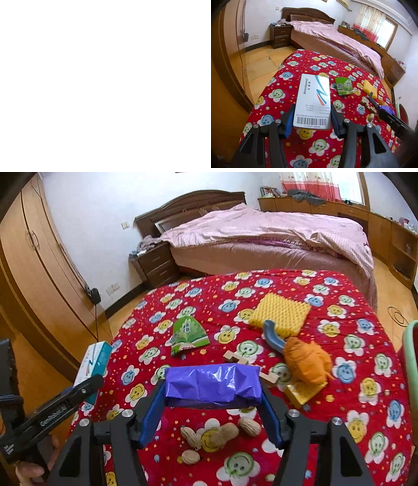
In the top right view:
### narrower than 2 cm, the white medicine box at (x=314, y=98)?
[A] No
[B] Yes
[A] No

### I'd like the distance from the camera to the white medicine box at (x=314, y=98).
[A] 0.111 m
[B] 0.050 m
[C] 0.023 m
[A] 0.111 m

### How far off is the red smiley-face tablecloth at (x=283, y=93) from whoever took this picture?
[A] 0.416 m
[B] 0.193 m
[B] 0.193 m

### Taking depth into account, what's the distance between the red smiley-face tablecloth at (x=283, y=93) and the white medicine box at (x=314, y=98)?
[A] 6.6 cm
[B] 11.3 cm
[B] 11.3 cm

